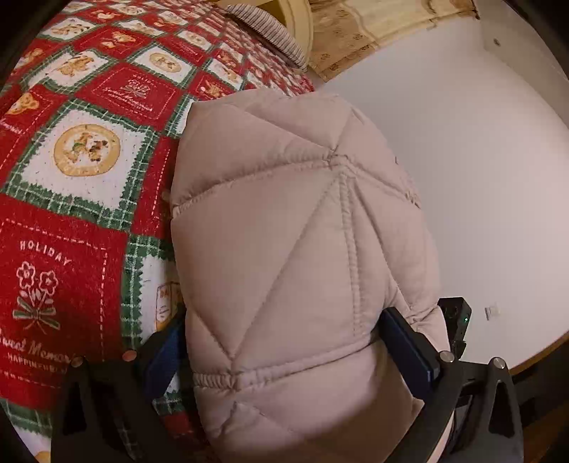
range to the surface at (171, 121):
14.0 cm
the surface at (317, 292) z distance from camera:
8.1 cm
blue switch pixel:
no blue switch in view
